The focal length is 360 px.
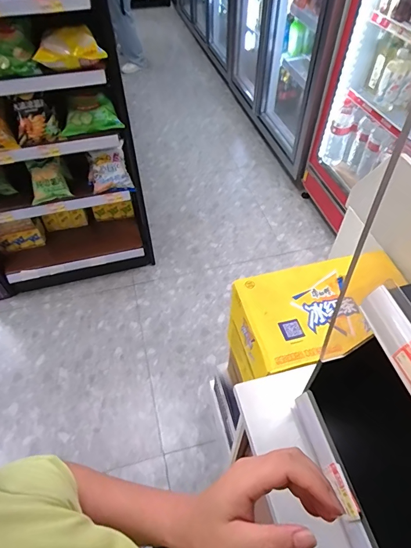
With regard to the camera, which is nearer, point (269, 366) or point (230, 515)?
point (230, 515)

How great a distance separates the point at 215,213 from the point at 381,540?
1724mm

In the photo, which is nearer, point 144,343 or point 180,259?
point 144,343

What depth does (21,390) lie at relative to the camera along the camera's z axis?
4.913 ft

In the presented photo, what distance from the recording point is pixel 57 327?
1.68 m

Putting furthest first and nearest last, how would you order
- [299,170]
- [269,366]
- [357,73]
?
[299,170] → [357,73] → [269,366]

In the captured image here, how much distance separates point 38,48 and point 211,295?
3.791ft

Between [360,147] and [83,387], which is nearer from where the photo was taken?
[83,387]

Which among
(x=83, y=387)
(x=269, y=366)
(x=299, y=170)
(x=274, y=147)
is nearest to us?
(x=269, y=366)

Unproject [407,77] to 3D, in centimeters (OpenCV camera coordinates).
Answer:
(87.4, -84.9, 156.1)

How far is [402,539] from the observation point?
592mm

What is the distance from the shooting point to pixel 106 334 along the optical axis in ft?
5.41

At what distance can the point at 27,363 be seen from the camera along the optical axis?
1.55 meters

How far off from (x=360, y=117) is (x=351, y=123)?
5.1 cm

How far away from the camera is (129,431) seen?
4.647 feet

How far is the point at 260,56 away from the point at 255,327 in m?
2.35

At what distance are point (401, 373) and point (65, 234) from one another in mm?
1770

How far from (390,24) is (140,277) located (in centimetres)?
158.3

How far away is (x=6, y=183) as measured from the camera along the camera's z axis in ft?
4.86

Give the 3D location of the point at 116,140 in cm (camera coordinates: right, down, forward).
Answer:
(-34.6, -52.2, 141.0)

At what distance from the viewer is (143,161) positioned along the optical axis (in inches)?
93.86

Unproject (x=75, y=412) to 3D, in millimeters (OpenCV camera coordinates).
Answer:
(-515, 550, 1434)

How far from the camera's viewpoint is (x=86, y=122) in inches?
51.71
